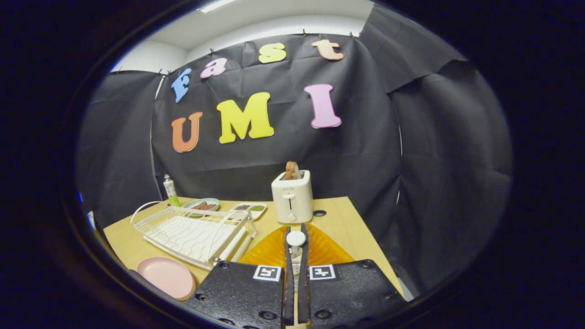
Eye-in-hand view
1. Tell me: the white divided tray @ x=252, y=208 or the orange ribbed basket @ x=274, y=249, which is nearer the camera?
The orange ribbed basket.
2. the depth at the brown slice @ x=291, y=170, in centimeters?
Approx. 52.7 cm.
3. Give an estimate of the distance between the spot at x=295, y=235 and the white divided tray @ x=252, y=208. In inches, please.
Approx. 22.7 in.
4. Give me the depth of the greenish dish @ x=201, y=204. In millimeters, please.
Approx. 631 mm.
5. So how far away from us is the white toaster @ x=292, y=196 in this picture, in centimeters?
Approx. 43.7 cm.
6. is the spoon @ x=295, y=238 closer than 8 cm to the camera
No.
